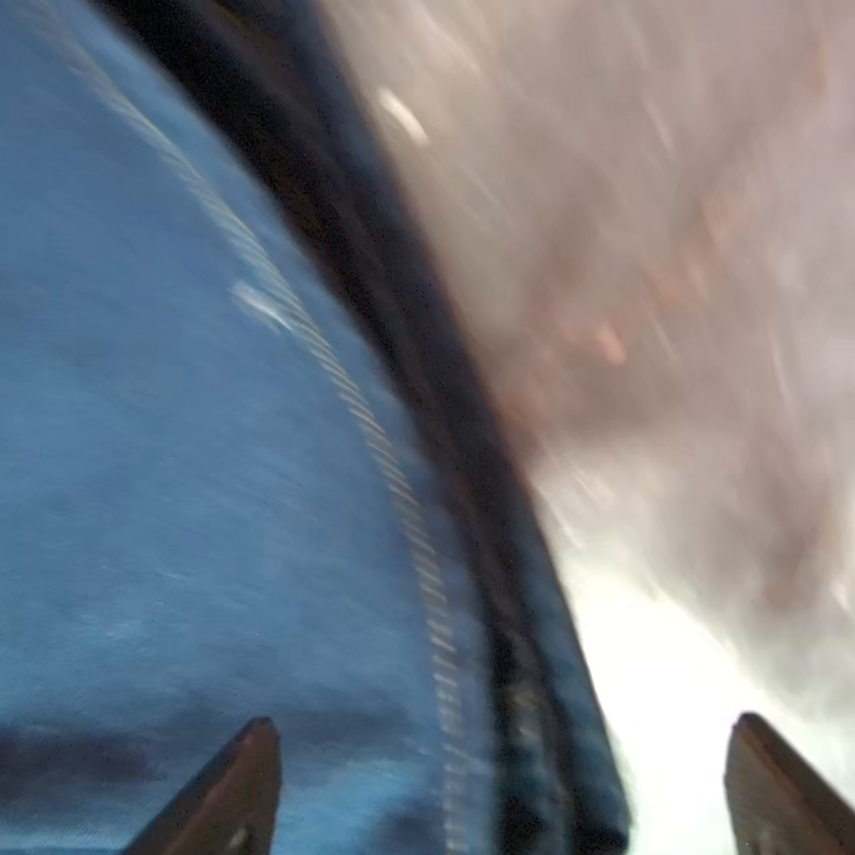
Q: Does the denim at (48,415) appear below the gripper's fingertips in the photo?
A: no
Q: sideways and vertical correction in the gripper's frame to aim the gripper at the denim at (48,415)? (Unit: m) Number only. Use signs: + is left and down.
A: (0.110, -0.026)
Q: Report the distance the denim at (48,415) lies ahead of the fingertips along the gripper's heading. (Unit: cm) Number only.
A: 6.8
